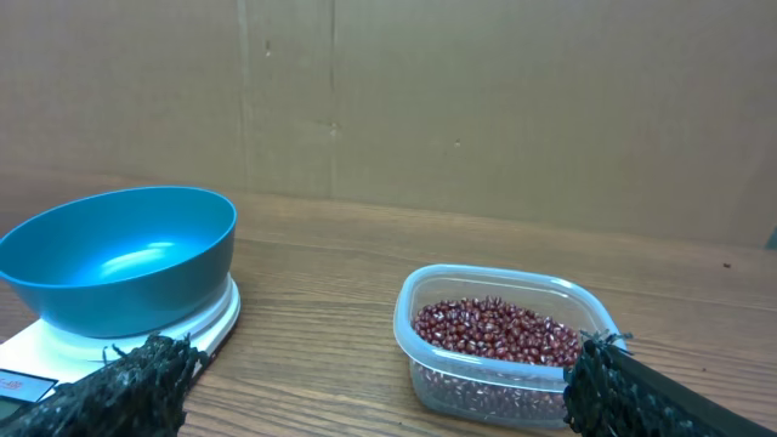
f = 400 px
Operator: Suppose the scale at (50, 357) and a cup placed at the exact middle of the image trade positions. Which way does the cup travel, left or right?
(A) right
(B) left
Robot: (B)
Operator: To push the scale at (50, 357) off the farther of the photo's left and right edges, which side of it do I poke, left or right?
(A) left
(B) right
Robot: (A)
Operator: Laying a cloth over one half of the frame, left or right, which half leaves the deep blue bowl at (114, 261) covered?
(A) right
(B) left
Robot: (B)
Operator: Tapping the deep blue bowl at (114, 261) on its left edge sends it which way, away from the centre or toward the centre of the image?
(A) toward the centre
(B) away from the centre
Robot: (A)
